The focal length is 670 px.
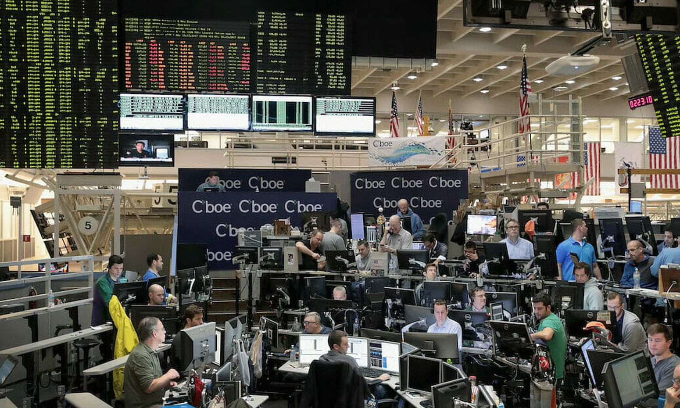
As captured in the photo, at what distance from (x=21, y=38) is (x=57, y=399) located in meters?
4.59

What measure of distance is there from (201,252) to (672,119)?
8306 mm

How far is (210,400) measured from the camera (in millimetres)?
5933

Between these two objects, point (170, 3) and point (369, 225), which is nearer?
point (170, 3)

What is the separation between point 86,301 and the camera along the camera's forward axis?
33.7 feet

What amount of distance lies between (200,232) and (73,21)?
585 cm

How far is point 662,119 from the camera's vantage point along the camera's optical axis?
10776mm

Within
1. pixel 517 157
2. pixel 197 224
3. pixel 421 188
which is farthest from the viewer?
pixel 517 157

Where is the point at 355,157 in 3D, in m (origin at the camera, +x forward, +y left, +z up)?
(20.83, -0.47, 1.46)

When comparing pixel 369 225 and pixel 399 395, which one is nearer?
pixel 399 395

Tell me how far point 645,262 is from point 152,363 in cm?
724

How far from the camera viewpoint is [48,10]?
7840 millimetres

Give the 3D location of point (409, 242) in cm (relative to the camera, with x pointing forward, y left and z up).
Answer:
(1171, -123, -68)

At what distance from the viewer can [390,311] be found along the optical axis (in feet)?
30.2

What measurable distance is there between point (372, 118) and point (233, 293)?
4.53 meters

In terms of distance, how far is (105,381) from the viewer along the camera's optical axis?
27.9ft

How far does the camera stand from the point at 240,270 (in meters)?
11.5

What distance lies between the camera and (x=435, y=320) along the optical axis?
8382mm

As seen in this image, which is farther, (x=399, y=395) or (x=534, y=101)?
(x=534, y=101)

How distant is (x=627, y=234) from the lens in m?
12.8

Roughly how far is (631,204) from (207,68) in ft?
33.0

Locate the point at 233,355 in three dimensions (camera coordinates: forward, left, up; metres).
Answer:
(6.49, 1.04, -1.47)

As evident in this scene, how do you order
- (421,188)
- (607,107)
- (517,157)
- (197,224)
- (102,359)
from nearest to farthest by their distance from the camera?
(102,359) < (197,224) < (421,188) < (517,157) < (607,107)
